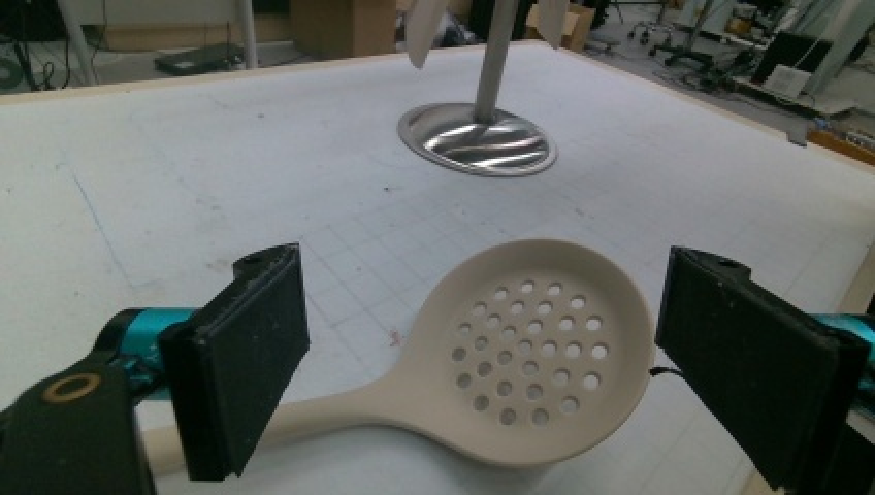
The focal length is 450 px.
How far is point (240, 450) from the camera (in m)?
0.068
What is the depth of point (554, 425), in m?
0.172
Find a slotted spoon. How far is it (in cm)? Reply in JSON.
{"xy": [514, 382], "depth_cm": 18.9}
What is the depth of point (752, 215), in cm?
37.7
